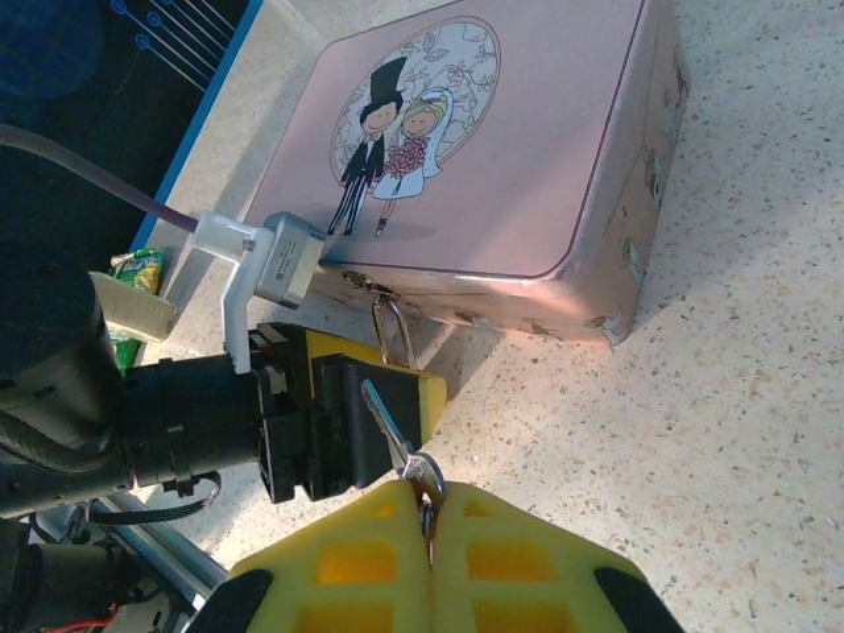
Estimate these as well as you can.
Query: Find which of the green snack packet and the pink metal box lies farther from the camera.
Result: the green snack packet
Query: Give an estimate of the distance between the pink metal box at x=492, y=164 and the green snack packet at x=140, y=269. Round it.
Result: 48 centimetres
